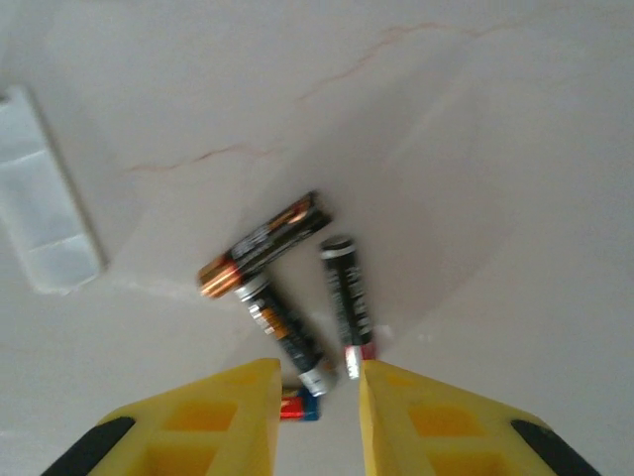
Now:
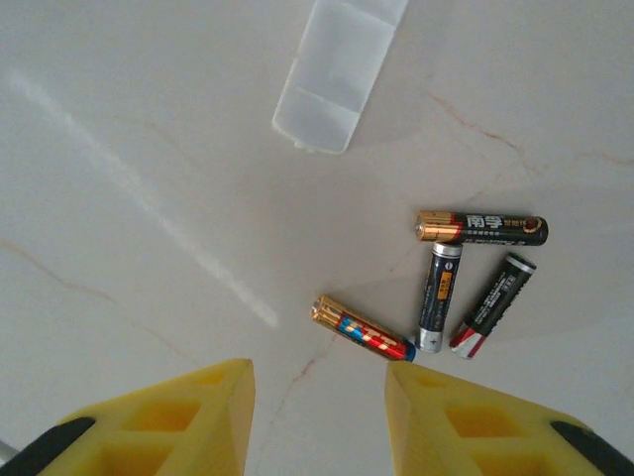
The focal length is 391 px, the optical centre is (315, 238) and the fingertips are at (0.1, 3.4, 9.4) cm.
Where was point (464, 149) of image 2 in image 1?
[192, 187]
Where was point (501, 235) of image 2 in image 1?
[277, 241]
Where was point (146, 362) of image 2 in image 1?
out of view
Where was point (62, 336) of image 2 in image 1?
out of view
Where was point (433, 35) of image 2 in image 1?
[81, 125]
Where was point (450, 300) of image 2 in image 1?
[303, 329]
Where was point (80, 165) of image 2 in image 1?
out of view
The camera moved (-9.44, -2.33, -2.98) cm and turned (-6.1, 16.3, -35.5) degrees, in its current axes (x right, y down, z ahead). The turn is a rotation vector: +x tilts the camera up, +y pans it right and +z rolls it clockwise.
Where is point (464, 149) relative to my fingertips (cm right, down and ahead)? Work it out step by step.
In image 1: (192, 187)
Lens distortion: small
With the camera's turn undone = (192, 187) rotated by (6.1, -16.3, 35.5) degrees = (134, 27)
Shift in x = 134 − 464 = -330 px
Pixels from centre = 134 − 315 = -181 px
Depth = (focal length × move right − pixels from centre × move ahead) / shift = (391 × (-9.44) − (-181) × (-2.98)) / (-330) = (-3691.04 − 539.38) / (-330) = -4230.42 / (-330) = 12.8 cm
Right of the camera = (x − centre x) × depth / focal length = (464 − 315) × 12.8 / 391 = 4.9 cm
Down from the camera = (y − centre y) × depth / focal length = (149 − 238) × 12.8 / 391 = -2.9 cm
Offset = (right, down, depth) − fingertips = (4.9, -2.9, 12.8) − (0.1, 3.4, 9.4) = (4.8, -6.3, 3.4) cm
Would closing now pinch that exact spot? no
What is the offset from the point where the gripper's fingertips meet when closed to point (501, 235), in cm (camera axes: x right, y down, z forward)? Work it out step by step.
In image 1: (277, 241)
Lens distortion: small
With the camera's turn undone = (277, 241) rotated by (6.1, -16.3, 35.5) degrees = (184, 141)
Shift in x = 184 − 501 = -317 px
Pixels from centre = 184 − 315 = -131 px
Depth = (focal length × move right − pixels from centre × move ahead) / shift = (391 × (-9.44) − (-131) × (-2.98)) / (-317) = (-3691.04 − 390.38) / (-317) = -4081.42 / (-317) = 12.9 cm
Right of the camera = (x − centre x) × depth / focal length = (501 − 315) × 12.9 / 391 = 6.1 cm
Down from the camera = (y − centre y) × depth / focal length = (235 − 238) × 12.9 / 391 = -0.1 cm
Offset = (right, down, depth) − fingertips = (6.1, -0.1, 12.9) − (0.1, 3.4, 9.4) = (6.0, -3.5, 3.5) cm
Would closing now pinch that exact spot? no
